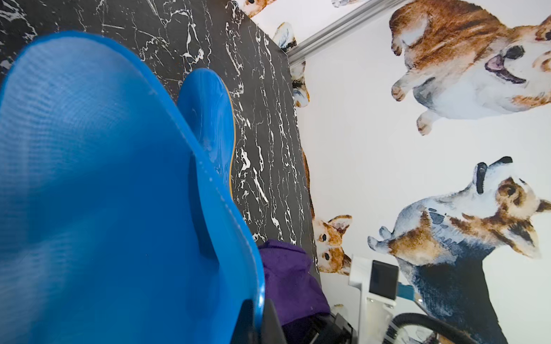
Comparing the spot at (239, 33) with the spot at (104, 11), the object at greater depth is the spot at (239, 33).
Measured from the camera, the farther of the spot at (421, 132) and the spot at (333, 131) is the spot at (333, 131).
Between the spot at (246, 47) and the spot at (249, 326), the one that comes first in depth is the spot at (249, 326).
The spot at (246, 47) and the spot at (104, 11) are 12.3 inches apart.
From the spot at (249, 326) to the spot at (333, 131) it is 25.9 inches.
Along the camera's viewing axis, the spot at (469, 335) is 19.4 inches out.
In the real scene, the spot at (469, 335) and the spot at (239, 33) are separated by 29.7 inches, point to point.
